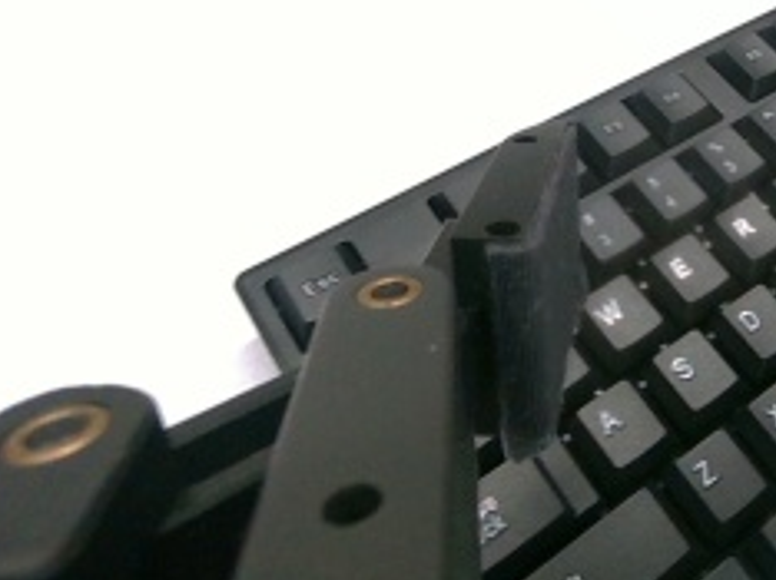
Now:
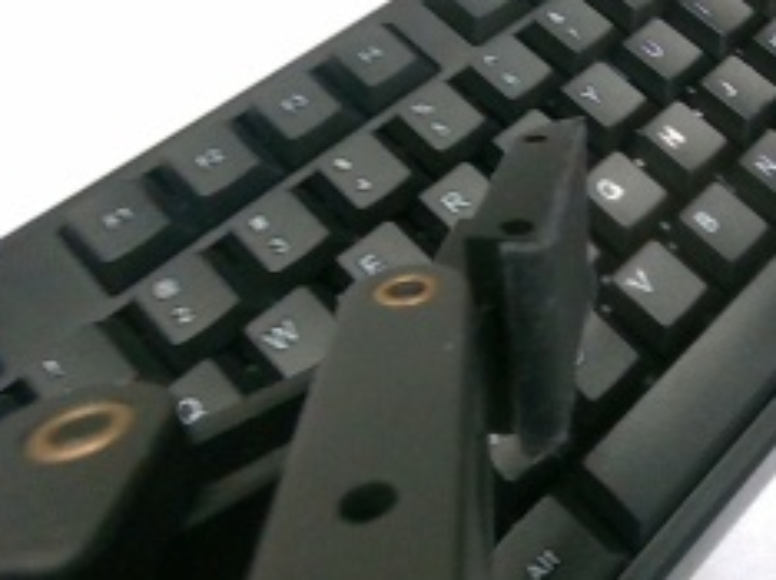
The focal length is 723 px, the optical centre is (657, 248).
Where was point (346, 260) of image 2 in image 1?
[657, 260]
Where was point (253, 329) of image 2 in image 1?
[586, 303]
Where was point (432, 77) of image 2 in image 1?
[715, 123]
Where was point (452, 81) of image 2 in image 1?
[732, 128]
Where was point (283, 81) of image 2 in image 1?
[602, 108]
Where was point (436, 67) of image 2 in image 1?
[718, 115]
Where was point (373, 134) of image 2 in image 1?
[672, 161]
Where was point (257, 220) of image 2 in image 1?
[584, 217]
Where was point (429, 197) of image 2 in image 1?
[722, 219]
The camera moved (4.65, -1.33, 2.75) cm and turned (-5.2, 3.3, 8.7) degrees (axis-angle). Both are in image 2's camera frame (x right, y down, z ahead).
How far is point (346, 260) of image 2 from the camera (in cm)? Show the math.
In image 1: (657, 260)
Lens distortion: small
Corrected for the turn = (657, 260) rotated by (5.2, -3.3, -8.7) degrees = (612, 198)
Disparity in x = 612 - 346 = 266 px
Pixels from centre = 612 - 657 = -45 px
Depth = (focal length * move right - pixels from centre * move ahead) / disparity = (723 * 4.65 - (-45) * 2.75) / 266 = (3361.95 - (-123.75)) / 266 = 3485.7 / 266 = 13.1 cm
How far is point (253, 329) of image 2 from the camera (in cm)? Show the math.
In image 1: (586, 303)
Lens distortion: small
Corrected for the turn = (586, 303) rotated by (5.2, -3.3, -8.7) degrees = (548, 251)
Disparity in x = 548 - 253 = 295 px
Pixels from centre = 548 - 657 = -109 px
Depth = (focal length * move right - pixels from centre * move ahead) / disparity = (723 * 4.65 - (-109) * 2.75) / 295 = (3361.95 - (-299.75)) / 295 = 3661.7 / 295 = 12.4 cm
